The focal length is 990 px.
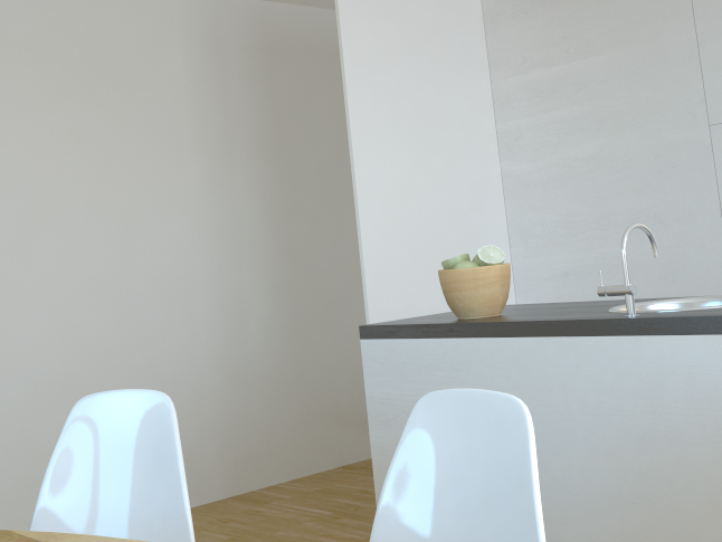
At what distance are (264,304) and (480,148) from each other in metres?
1.55

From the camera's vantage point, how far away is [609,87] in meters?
4.33

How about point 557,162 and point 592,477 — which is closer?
point 592,477

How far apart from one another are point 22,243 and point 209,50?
151cm

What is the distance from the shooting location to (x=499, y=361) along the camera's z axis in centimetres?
258

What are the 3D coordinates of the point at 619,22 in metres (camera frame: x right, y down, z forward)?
(1.13, -1.08, 4.25)

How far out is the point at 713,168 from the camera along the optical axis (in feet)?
13.1

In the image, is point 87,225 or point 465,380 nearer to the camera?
point 465,380

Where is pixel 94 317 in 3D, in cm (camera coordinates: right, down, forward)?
(-129, 22, 482)

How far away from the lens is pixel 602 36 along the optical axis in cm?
432

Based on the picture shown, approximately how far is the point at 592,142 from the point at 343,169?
6.27 ft

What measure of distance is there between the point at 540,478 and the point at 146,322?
2.92 m

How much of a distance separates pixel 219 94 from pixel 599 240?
7.30 feet

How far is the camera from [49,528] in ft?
7.39

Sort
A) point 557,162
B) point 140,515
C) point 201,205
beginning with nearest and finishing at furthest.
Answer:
1. point 140,515
2. point 557,162
3. point 201,205

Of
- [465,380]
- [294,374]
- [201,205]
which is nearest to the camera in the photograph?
[465,380]

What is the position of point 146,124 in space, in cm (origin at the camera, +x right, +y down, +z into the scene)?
(-111, -76, 505)

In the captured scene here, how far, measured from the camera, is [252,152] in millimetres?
5497

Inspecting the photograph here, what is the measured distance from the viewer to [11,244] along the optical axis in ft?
14.9

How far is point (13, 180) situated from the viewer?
457 cm

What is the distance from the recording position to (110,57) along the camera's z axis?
16.2 feet

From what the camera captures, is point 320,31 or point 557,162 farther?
point 320,31

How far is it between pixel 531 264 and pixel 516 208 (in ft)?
0.90
